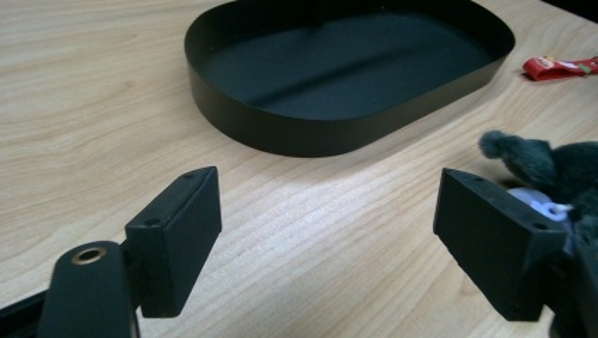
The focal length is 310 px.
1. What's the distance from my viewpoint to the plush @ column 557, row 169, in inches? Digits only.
6.4
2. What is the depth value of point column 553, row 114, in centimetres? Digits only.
25.0
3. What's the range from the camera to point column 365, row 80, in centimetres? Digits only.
24.0
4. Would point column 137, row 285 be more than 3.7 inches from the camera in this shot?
No
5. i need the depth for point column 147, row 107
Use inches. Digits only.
7.5
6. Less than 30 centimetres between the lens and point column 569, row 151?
Yes
